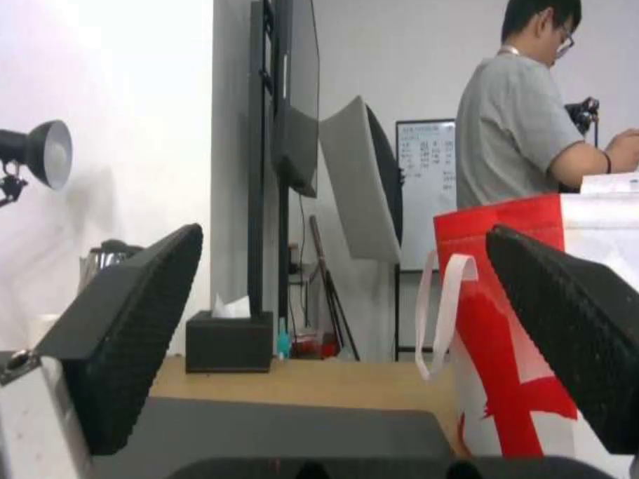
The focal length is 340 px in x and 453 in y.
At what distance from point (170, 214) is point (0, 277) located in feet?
1.695

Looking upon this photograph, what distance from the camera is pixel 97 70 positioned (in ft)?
3.067

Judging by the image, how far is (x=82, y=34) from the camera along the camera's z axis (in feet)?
3.069

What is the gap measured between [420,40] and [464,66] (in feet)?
1.389

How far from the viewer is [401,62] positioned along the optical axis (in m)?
3.059

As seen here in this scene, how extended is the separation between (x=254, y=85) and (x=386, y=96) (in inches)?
89.65

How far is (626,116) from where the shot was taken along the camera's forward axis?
2.831 metres

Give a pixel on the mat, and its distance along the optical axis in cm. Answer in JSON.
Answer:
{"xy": [292, 423], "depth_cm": 60.9}

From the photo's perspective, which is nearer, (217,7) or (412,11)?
(217,7)

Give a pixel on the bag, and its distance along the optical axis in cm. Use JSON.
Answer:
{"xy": [511, 347], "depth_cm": 35.1}

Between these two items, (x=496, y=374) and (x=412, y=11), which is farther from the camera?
(x=412, y=11)

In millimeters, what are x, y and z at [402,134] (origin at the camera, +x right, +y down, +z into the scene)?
(667, -628, 2713)

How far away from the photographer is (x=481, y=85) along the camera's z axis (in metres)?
1.145

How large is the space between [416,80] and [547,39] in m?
1.969

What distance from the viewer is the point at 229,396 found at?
701mm

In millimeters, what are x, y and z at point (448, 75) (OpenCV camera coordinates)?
(1142, -1087, 2995)

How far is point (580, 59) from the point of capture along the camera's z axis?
2864 millimetres

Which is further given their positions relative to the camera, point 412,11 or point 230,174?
point 412,11

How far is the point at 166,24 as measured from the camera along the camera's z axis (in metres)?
0.926
